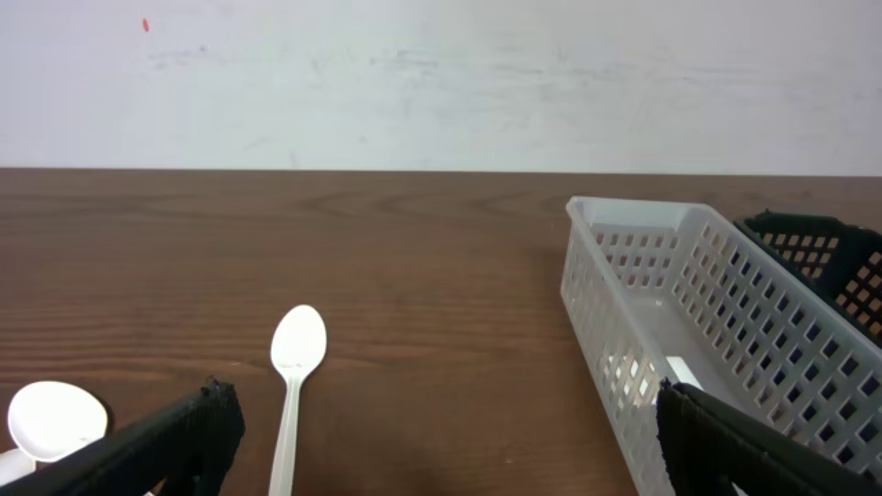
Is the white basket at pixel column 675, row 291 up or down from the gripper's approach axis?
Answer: To aim directly at the white basket at pixel column 675, row 291, the end effector must shift, in its own frame, down.
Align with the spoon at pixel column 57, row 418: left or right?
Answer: Relative to the gripper, the spoon at pixel column 57, row 418 is on the left.
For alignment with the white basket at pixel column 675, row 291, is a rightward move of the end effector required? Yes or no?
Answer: yes
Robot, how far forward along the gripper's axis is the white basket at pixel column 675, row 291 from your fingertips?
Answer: Only counting the approach direction, the white basket at pixel column 675, row 291 is forward of the fingertip plane by 27.4 cm.
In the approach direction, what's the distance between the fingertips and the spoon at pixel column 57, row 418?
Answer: Depth-wise, along the approach, the spoon at pixel column 57, row 418 lies in front of the fingers by 11.4 cm.
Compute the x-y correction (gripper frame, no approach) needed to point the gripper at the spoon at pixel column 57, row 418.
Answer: The alignment correction needed for the spoon at pixel column 57, row 418 in the end effector's frame is 22.2 cm to the left and 12.7 cm down.
